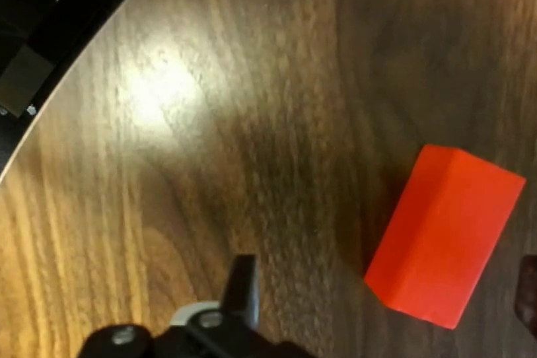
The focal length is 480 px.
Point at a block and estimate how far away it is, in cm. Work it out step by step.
Position in the image: (460, 193)
Opposite edges: (407, 313), (476, 157)
Apparent span = √((476 − 407)² + (313 − 157)²) = 171 px
Real span ≈ 5.9 cm
Depth = focal length × real span / apparent span = 480 × 5.9 / 171 = 16.6 cm
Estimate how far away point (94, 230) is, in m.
0.184
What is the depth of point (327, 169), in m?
0.191
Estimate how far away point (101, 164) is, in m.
0.180
